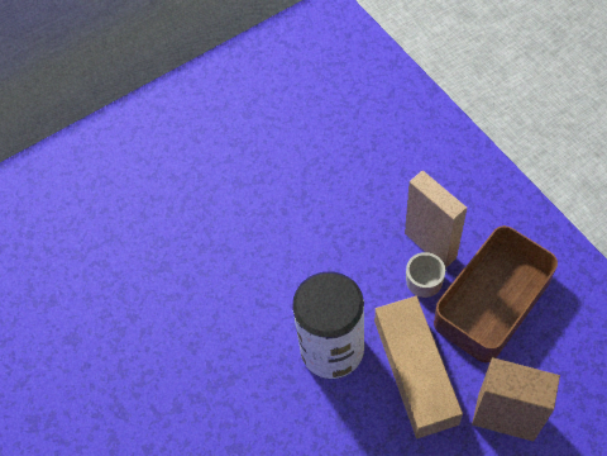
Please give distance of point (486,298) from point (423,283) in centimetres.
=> 7
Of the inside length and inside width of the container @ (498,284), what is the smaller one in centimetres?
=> 7
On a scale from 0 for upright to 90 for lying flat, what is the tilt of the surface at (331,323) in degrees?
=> 89
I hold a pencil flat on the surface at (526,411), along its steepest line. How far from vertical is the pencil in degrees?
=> 0
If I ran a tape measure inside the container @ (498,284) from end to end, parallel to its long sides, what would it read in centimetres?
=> 13
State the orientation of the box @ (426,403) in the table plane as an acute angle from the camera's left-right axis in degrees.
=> 74
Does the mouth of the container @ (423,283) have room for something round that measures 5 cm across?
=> No.
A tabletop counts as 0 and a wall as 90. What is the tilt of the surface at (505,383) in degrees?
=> 0
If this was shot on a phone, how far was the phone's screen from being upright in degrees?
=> 61
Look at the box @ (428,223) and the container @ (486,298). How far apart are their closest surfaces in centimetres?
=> 2
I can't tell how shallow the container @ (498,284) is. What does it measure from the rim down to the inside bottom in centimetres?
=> 4
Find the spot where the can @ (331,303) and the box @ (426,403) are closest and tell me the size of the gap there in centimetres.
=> 2
